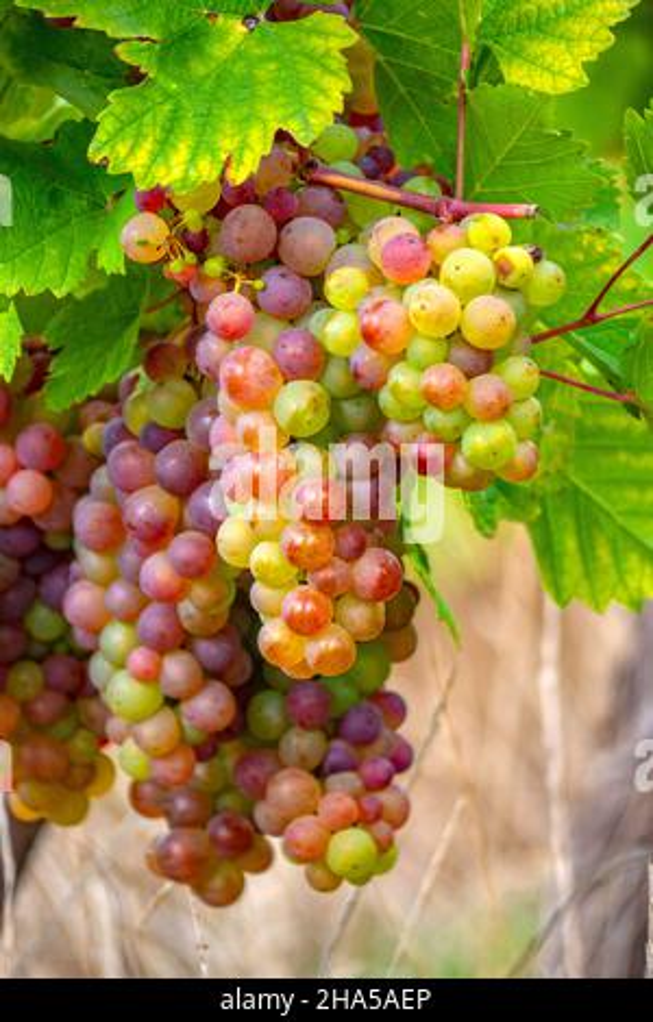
<question>Depth reading at the grape stem located at (x=412, y=198), in inches?</question>
<answer>The grape stem located at (x=412, y=198) sits about 27.8 inches away.</answer>
